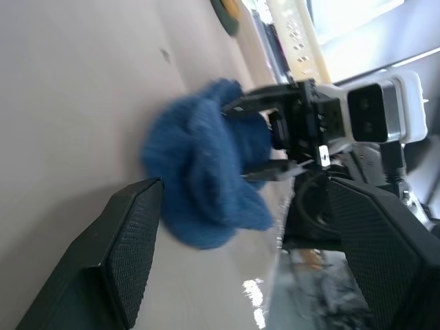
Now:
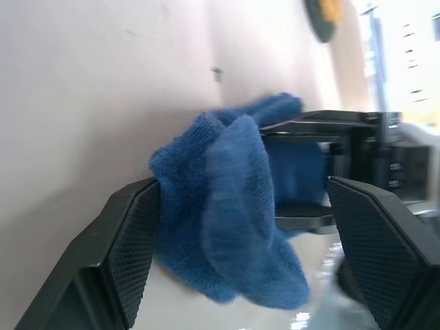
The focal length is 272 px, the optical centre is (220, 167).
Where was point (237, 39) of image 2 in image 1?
[178, 35]
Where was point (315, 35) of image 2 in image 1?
[226, 31]
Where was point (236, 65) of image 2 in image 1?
[184, 57]
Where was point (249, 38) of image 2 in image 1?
[186, 34]
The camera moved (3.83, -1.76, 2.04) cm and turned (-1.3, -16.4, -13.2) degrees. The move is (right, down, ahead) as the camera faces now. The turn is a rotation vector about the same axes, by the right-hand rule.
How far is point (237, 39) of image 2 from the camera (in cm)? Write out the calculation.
Same point in image 1: (178, 35)
Lens distortion: small
With the camera's turn undone = (178, 35) rotated by (1.3, 16.4, 13.2) degrees = (289, 28)
Parallax in x = 289 − 237 = 52 px
Pixels from centre = 289 − 220 = 69 px
Depth = (focal length × move right − pixels from centre × move ahead) / parallax = (272 × 3.83 − 69 × 2.04) / 52 = (1041.76 − 140.76) / 52 = 901 / 52 = 17.3 cm
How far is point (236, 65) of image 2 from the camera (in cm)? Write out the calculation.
Same point in image 1: (184, 57)
Lens distortion: small
With the camera's turn undone = (184, 57) rotated by (1.3, 16.4, 13.2) degrees = (289, 51)
Parallax in x = 289 − 236 = 53 px
Pixels from centre = 289 − 220 = 69 px
Depth = (focal length × move right − pixels from centre × move ahead) / parallax = (272 × 3.83 − 69 × 2.04) / 53 = (1041.76 − 140.76) / 53 = 901 / 53 = 17.0 cm
